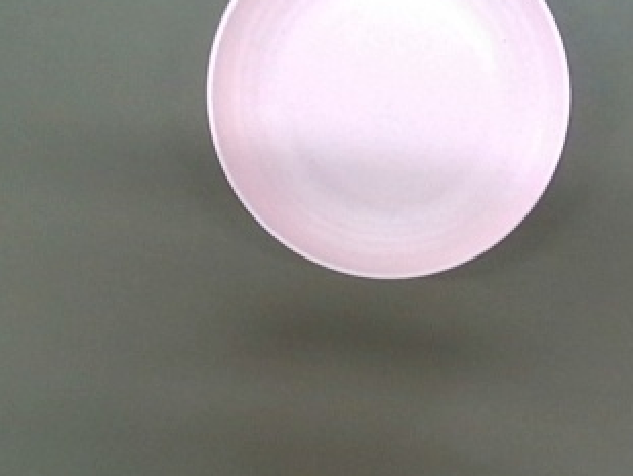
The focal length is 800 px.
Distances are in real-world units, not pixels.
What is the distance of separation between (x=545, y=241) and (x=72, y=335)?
0.994 feet

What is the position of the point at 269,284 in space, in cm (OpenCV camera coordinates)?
(-2.8, 2.9, 49.5)

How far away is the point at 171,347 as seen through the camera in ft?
1.688

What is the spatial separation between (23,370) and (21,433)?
0.047 metres

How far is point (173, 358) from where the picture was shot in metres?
0.516

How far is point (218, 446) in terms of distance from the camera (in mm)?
529

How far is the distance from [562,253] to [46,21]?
0.327 meters

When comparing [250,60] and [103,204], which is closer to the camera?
[250,60]

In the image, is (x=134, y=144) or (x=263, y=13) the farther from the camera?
(x=134, y=144)

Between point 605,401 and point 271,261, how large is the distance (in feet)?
0.753

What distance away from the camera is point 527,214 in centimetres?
46.4

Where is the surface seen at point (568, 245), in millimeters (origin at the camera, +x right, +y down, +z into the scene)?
(152, 4, 466)

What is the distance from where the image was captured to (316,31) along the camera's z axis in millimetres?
446

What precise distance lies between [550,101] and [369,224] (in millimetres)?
123

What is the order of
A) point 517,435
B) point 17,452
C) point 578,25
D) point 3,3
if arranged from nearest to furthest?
point 578,25 < point 3,3 < point 517,435 < point 17,452

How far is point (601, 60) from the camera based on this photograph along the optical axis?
0.437 metres

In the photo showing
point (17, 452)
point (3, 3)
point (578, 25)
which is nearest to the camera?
point (578, 25)

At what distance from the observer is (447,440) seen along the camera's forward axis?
0.509 metres

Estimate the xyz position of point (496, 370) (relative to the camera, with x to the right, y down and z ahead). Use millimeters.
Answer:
(114, 84, 492)

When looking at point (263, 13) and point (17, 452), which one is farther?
point (17, 452)

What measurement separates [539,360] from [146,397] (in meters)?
0.255

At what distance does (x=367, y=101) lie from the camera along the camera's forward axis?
454 mm

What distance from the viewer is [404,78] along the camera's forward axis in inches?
17.65
